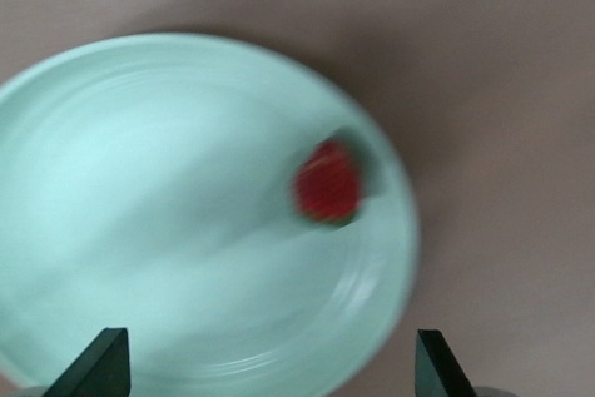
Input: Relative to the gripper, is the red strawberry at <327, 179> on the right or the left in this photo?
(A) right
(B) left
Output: (A) right
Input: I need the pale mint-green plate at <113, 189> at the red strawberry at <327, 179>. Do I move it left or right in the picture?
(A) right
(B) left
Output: (A) right
